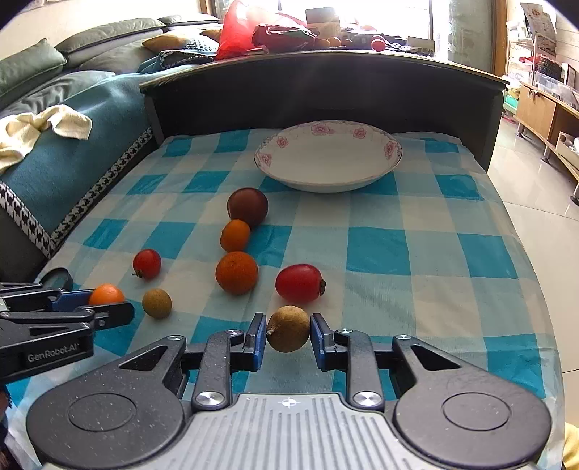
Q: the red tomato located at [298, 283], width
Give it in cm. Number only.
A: 3.5
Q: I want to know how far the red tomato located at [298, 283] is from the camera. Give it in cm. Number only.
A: 19.1
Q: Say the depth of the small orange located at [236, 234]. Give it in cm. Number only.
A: 23.7
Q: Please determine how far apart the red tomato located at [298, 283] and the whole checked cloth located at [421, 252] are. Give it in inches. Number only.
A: 4.6
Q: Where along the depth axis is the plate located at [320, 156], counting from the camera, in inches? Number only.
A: 13.6
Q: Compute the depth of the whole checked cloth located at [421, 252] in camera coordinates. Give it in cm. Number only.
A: 21.9
